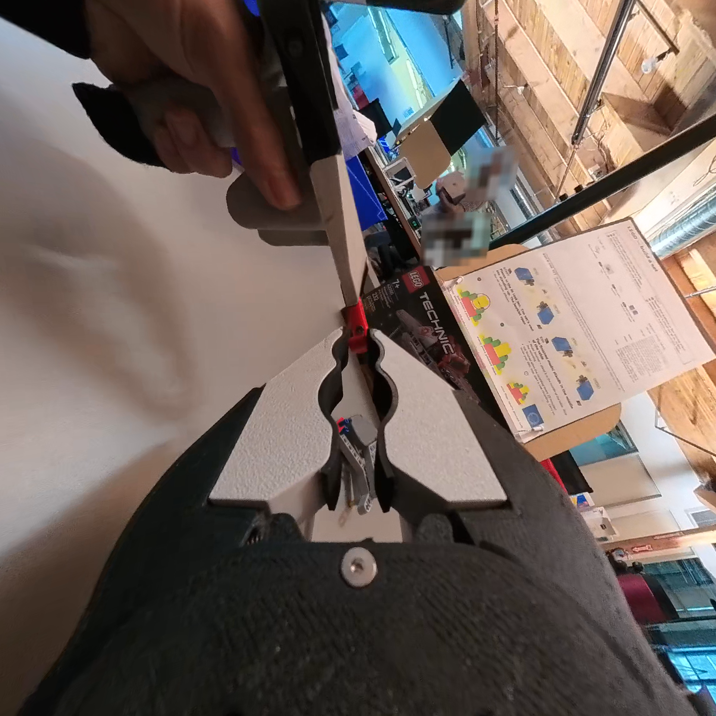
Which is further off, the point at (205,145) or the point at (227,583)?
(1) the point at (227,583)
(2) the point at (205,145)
(2)
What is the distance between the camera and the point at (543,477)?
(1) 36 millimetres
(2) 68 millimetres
(2)
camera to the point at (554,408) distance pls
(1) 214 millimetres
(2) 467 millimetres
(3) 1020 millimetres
(2)
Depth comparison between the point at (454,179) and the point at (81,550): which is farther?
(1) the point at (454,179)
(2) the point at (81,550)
(1)
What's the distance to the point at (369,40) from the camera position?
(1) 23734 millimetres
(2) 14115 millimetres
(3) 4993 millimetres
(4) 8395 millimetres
(3)
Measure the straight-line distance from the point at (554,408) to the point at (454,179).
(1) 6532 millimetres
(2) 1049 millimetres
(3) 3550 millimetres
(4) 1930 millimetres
(4)
